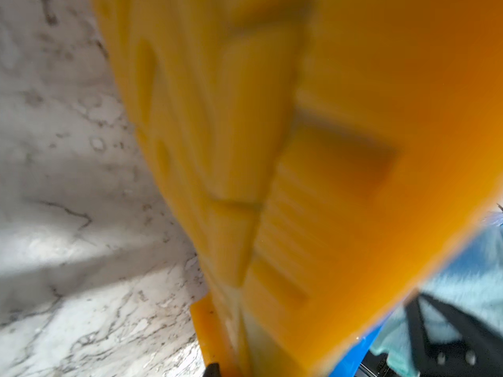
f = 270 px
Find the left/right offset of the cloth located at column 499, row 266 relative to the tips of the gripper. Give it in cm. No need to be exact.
Right by 17cm
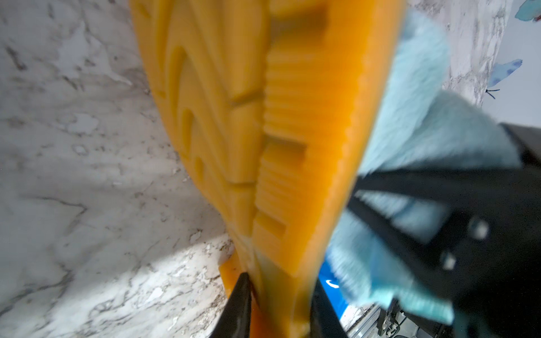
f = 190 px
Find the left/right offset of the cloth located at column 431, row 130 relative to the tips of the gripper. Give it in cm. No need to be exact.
Right by 7cm
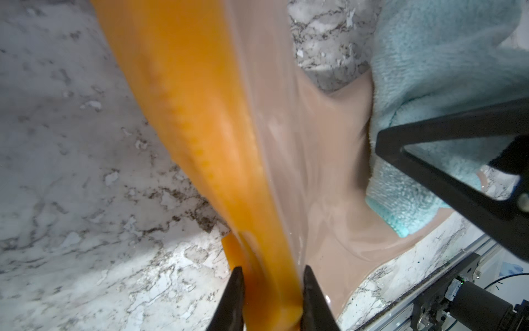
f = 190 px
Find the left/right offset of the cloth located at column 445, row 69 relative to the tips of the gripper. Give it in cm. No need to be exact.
Right by 10cm
